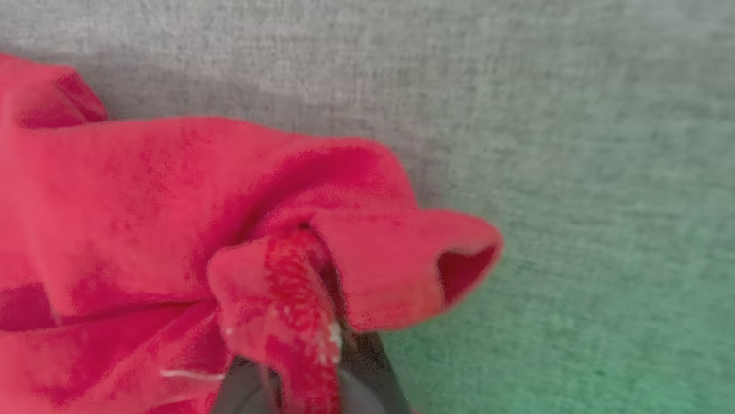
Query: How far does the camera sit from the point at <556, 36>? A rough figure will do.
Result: 0.07 m
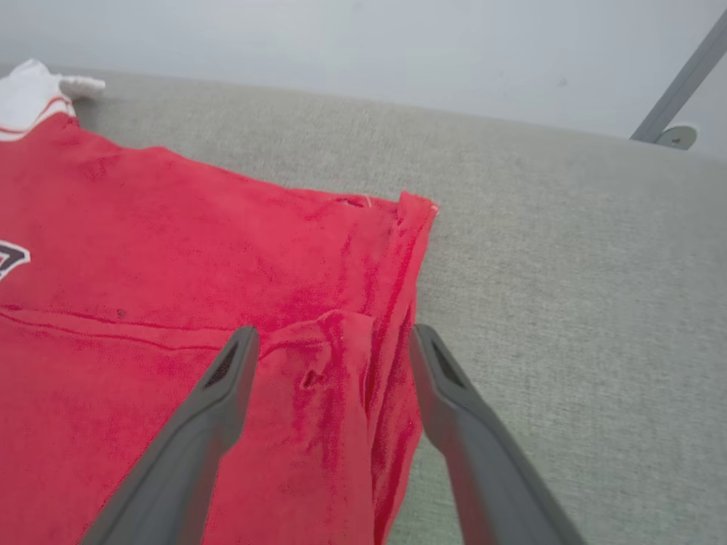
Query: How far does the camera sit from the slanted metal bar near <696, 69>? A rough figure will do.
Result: 0.39 m
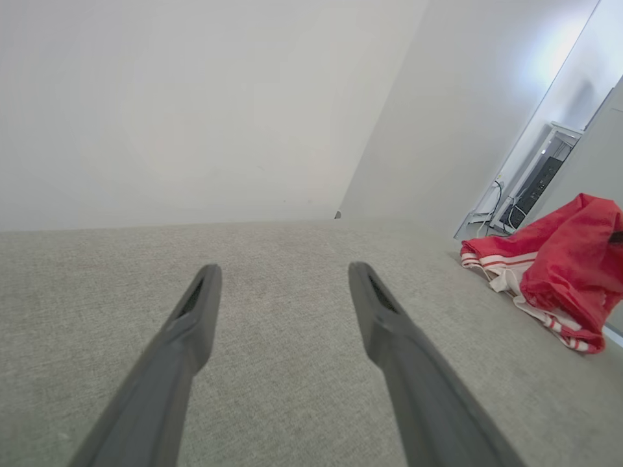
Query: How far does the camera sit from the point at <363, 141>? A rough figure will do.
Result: 0.65 m
